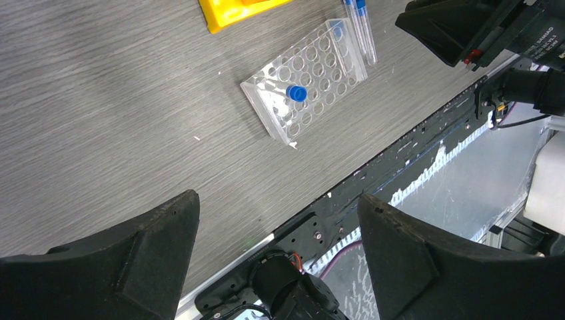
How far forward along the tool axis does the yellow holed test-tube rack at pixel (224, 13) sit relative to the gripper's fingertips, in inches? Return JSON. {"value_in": 7.2}
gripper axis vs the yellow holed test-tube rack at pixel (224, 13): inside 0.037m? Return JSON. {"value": false}
